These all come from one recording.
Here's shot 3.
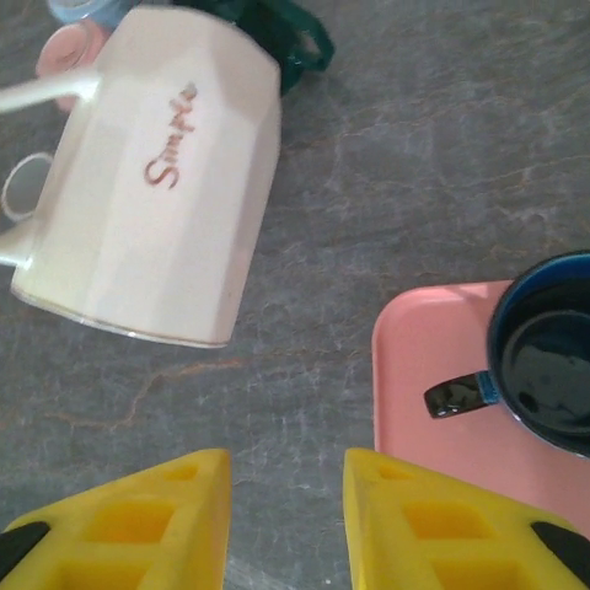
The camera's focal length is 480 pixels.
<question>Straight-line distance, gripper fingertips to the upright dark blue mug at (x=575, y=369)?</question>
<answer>around 24.1 cm</answer>
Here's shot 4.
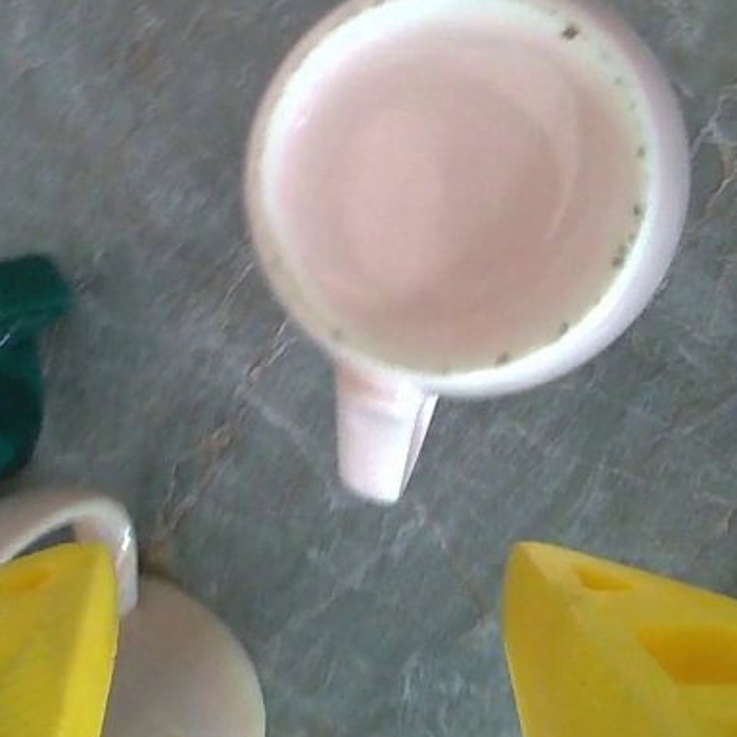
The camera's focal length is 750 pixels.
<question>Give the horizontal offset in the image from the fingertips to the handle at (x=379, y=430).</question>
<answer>right by 1.1 cm</answer>
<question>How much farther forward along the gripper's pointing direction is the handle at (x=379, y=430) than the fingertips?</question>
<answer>around 3.1 cm</answer>
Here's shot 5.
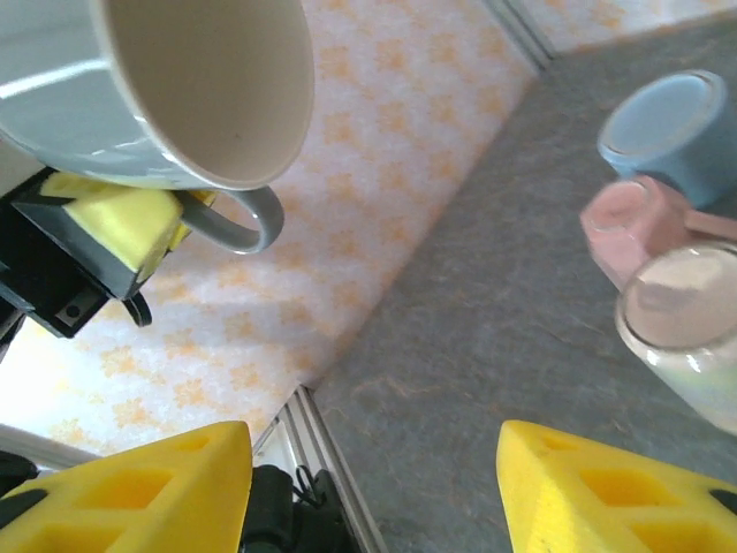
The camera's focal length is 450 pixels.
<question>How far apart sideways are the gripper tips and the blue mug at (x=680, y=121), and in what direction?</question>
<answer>right by 25.9 cm</answer>
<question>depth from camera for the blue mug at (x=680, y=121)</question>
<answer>around 37.7 cm</answer>
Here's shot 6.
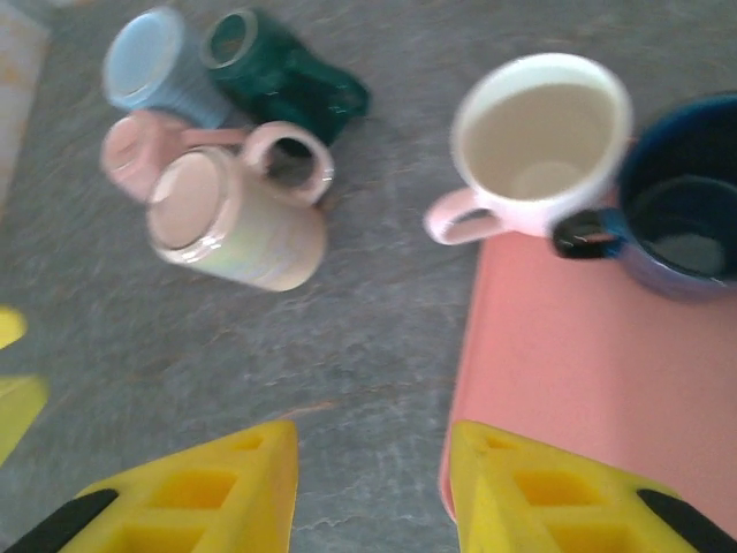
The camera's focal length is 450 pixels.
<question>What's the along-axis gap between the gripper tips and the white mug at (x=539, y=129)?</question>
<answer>around 19.8 cm</answer>
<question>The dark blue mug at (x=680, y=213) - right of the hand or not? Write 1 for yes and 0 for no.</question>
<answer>1</answer>
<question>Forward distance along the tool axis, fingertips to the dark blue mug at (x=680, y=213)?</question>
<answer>around 19.4 cm</answer>
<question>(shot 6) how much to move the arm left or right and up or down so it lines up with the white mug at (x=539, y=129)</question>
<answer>right by 9.5 cm / up by 3.4 cm</answer>
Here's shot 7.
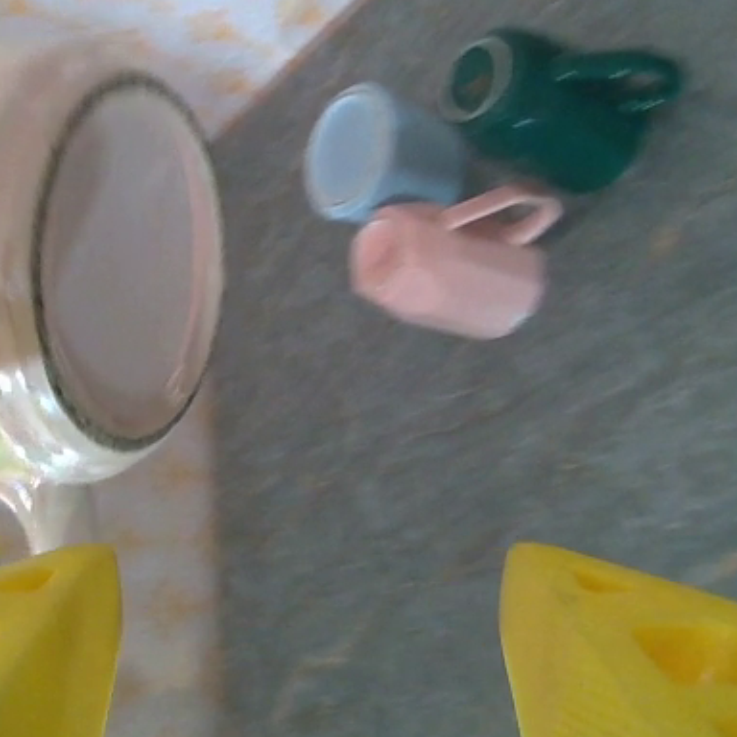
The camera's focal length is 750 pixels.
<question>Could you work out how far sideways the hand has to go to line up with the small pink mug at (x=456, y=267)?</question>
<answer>right by 9.0 cm</answer>
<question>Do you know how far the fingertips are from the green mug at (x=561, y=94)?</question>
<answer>around 38.1 cm</answer>
